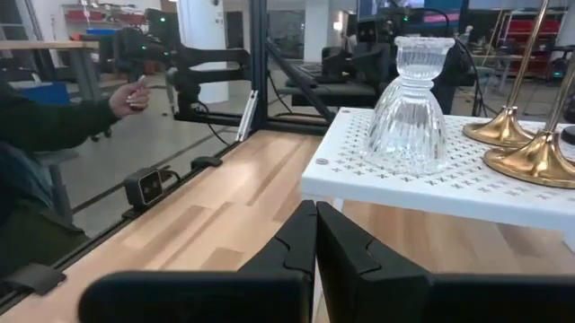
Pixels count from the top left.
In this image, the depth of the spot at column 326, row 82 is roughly 108.3 centimetres.
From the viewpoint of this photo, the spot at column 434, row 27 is 90.5 centimetres away.
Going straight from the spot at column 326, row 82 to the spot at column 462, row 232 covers 80.3 centimetres.
